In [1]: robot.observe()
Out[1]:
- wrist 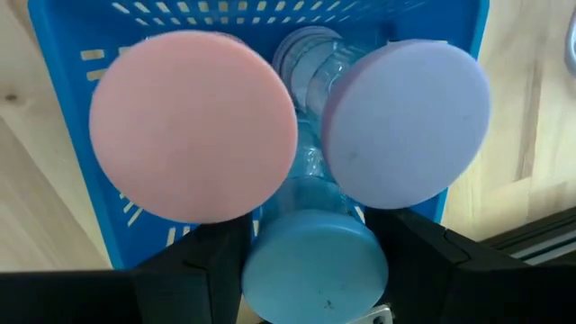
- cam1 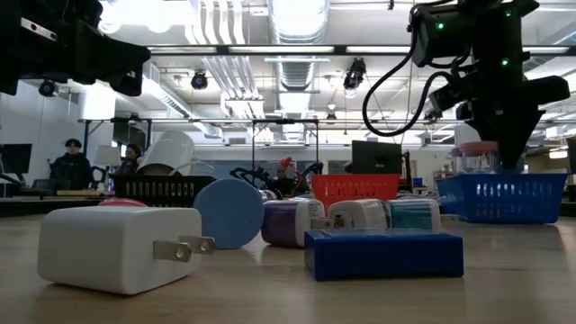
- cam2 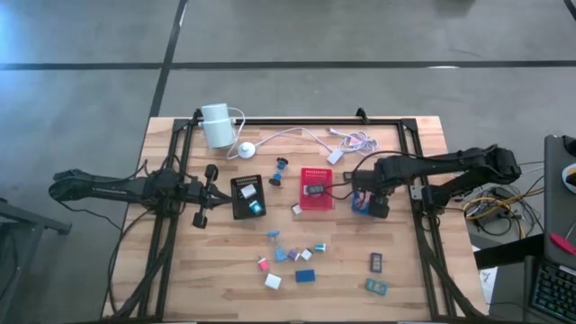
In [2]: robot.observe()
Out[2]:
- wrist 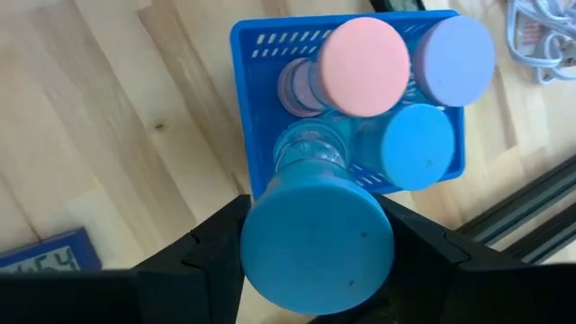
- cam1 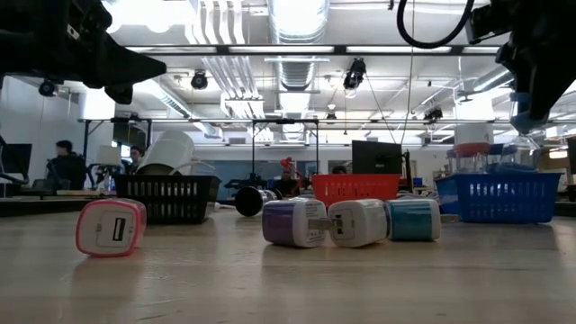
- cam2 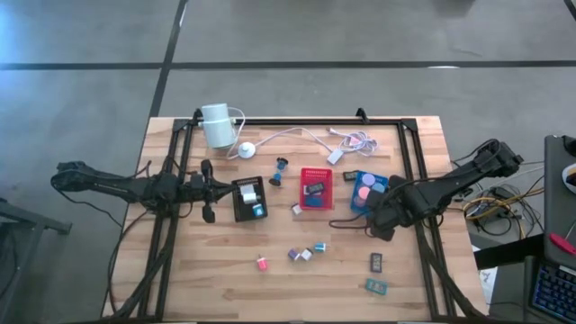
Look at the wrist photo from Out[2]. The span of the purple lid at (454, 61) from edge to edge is 4.5 cm.
